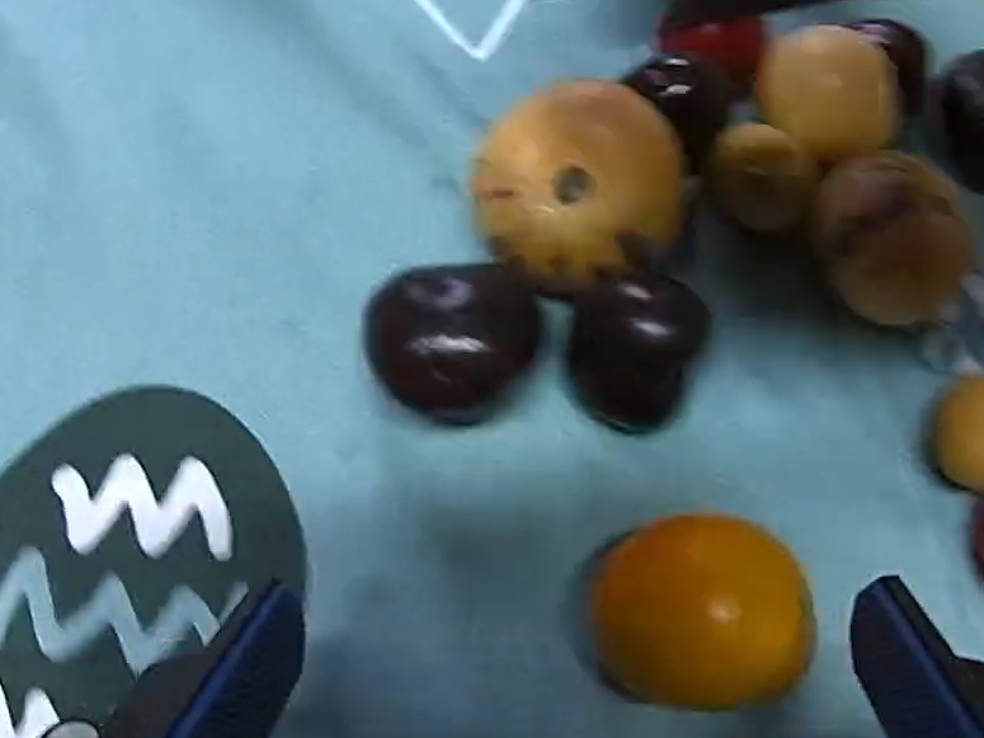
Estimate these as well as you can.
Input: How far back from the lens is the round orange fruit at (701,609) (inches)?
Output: 4.9 in
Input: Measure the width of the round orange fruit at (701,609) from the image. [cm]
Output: 4.1 cm
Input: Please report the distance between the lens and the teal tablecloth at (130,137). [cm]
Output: 17.4 cm
